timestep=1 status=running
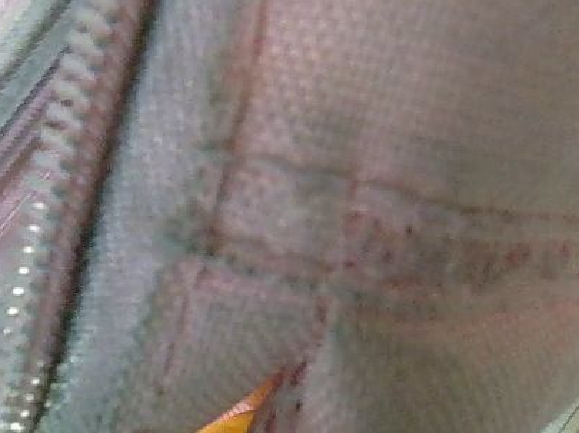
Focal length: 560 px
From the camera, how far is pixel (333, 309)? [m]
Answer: 0.055 m.
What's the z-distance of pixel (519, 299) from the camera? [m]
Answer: 0.061 m.
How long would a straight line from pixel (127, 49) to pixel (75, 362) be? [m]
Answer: 0.032 m.
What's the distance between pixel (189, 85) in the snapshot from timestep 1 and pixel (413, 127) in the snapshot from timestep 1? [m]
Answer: 0.021 m.
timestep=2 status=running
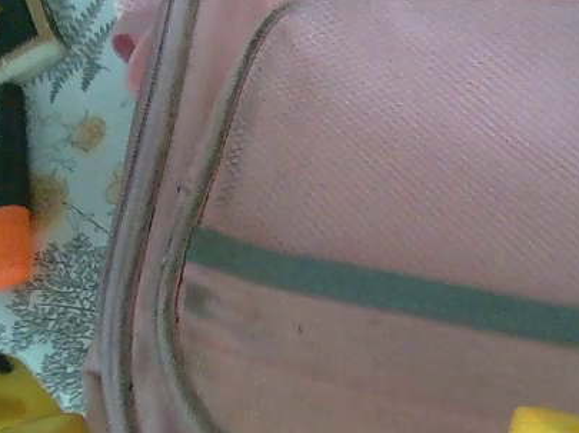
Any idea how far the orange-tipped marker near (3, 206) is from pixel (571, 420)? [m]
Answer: 0.240 m.
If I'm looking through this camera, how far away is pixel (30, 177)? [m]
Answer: 0.269 m.
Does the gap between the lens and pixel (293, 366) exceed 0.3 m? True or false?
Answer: False.
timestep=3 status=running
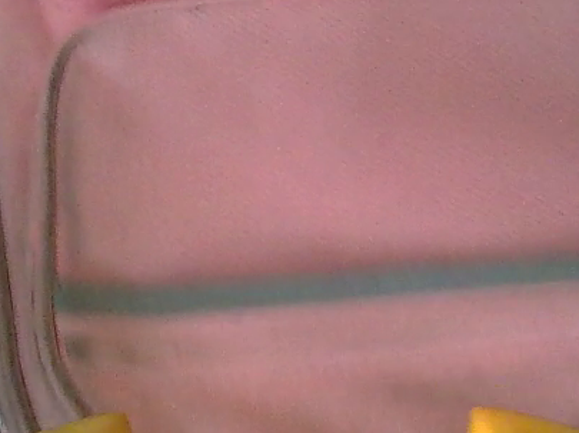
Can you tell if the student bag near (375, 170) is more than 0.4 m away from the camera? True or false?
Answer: False.
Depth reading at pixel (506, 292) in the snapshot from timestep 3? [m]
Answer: 0.169 m.
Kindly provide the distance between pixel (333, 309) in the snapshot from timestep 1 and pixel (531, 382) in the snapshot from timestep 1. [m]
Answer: 0.024 m.
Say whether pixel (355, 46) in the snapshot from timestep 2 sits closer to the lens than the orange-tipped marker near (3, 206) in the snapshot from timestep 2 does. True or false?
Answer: True.
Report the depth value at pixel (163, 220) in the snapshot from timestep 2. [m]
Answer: 0.154 m.
